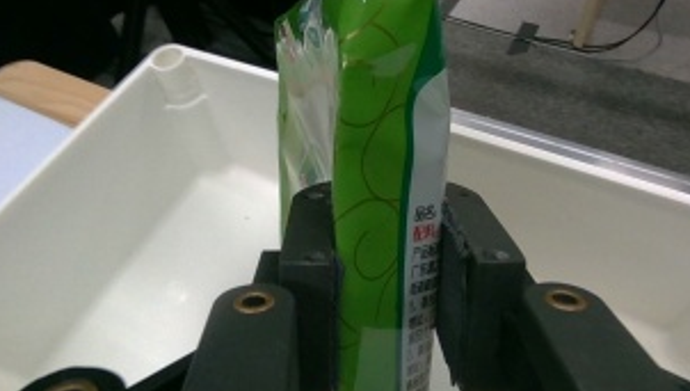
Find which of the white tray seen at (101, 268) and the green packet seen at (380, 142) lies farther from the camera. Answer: white tray
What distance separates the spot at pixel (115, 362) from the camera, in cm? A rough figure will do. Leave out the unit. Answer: 25
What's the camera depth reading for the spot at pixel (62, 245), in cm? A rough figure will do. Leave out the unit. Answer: 24
